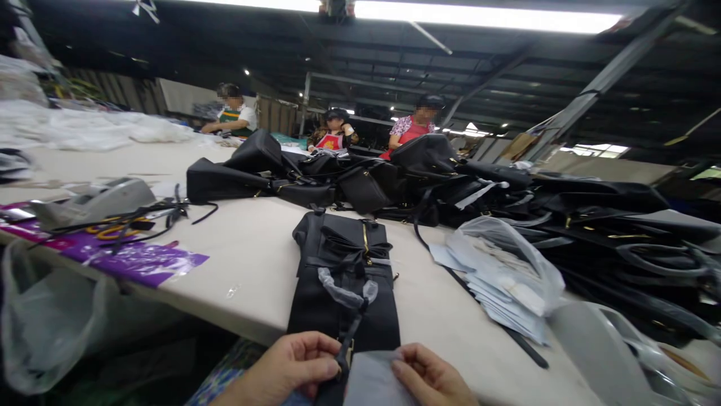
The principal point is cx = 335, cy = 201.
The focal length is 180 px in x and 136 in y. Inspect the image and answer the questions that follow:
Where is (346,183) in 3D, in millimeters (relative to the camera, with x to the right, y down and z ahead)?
(49, -103, 766)

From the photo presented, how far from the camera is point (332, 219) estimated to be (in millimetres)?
523

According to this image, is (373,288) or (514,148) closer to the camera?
(373,288)

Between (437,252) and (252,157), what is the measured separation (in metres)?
0.825

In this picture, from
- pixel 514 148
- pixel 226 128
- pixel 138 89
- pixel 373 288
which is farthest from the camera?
pixel 138 89

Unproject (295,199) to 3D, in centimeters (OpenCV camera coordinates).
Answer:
(-15.6, -0.9, 71.0)

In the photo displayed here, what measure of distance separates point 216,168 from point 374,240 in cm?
60.6

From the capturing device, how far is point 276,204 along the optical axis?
2.226 feet

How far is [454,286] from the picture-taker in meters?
0.446

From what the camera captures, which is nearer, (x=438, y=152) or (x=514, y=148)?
(x=438, y=152)

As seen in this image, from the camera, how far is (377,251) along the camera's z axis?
0.443 metres

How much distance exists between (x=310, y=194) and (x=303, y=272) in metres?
0.401

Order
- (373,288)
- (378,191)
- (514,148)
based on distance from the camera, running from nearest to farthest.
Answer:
(373,288)
(378,191)
(514,148)

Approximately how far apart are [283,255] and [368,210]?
35.6 centimetres

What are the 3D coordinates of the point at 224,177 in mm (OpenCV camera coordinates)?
(-389, -111, 622)

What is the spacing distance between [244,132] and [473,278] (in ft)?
7.731

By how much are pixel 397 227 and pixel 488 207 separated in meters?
0.338

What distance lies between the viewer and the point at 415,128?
1554 mm

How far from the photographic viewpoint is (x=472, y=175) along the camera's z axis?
66.3 cm

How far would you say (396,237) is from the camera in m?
0.613

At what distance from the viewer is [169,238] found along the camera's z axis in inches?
17.48

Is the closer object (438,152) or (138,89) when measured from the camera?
(438,152)

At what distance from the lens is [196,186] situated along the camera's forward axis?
0.584 metres
